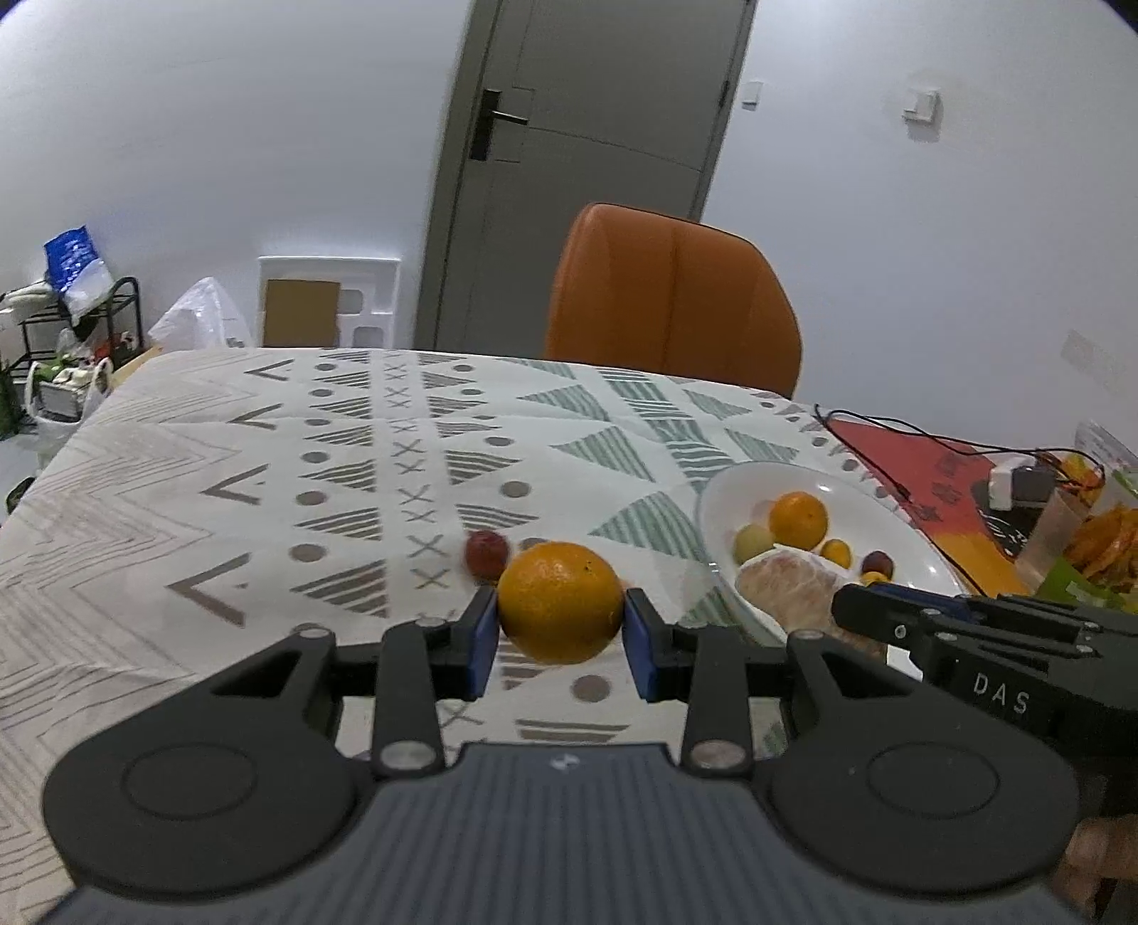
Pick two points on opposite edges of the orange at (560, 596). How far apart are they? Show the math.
Physical size ~ 3.3 cm
Endpoints: (560, 542), (560, 663)
Apparent size = 663 - 542 = 121 px
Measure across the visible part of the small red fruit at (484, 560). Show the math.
Physical size ~ 2.6 cm
Endpoints: (478, 578), (494, 531)
Apparent size = sqrt((494 - 478)**2 + (578 - 531)**2) = 50 px
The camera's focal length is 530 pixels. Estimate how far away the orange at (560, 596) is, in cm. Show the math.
Distance from the camera = focal length * physical size / apparent size = 530 * 3.3 / 121 = 14.5 cm
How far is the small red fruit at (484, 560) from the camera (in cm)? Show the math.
Distance from the camera = focal length * physical size / apparent size = 530 * 2.6 / 50 = 27.6 cm
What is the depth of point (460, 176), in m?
1.39
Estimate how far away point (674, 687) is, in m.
0.10
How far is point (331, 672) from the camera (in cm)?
8.4
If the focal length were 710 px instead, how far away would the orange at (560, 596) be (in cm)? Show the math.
Distance from the camera = focal length * physical size / apparent size = 710 * 3.3 / 121 = 19.4 cm
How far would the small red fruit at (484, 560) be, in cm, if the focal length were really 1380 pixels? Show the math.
Distance from the camera = focal length * physical size / apparent size = 1380 * 2.6 / 50 = 71.8 cm
